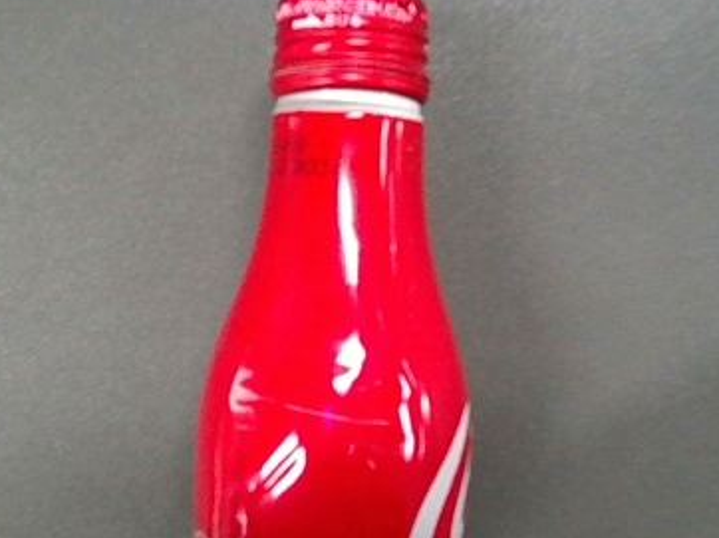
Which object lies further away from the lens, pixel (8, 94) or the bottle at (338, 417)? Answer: pixel (8, 94)
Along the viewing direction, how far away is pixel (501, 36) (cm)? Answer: 16.3 cm
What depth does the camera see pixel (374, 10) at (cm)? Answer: 12.3 cm
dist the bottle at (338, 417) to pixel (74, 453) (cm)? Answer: 8.6 cm
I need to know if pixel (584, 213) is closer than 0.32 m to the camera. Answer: yep
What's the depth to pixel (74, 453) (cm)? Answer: 17.1 cm
